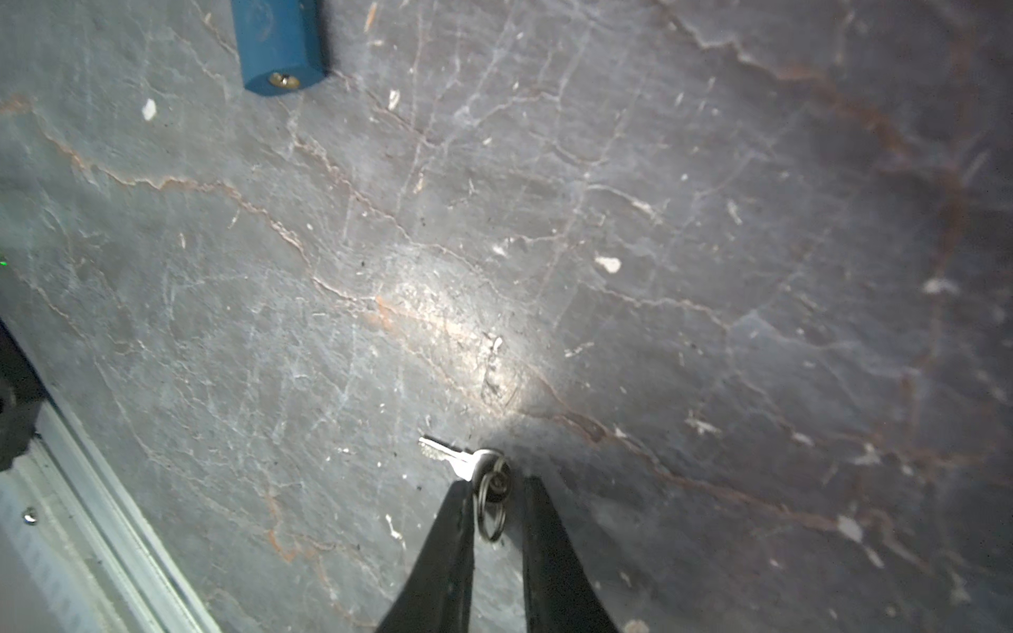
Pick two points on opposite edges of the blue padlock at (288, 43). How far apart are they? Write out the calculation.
Real size ≈ 2.4 cm
Edge pixels: (238, 49), (319, 40)
Size in pixels = √((319 − 238)² + (49 − 40)²) = 81 px
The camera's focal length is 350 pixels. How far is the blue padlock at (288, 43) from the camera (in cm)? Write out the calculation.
Depth = focal length × real size / size in pixels = 350 × 2.4 / 81 = 10.4 cm
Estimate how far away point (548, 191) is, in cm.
8.6
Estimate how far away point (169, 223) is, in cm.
13.6
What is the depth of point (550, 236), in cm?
8.8
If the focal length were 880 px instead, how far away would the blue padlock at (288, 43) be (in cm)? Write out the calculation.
Depth = focal length × real size / size in pixels = 880 × 2.4 / 81 = 26.1 cm
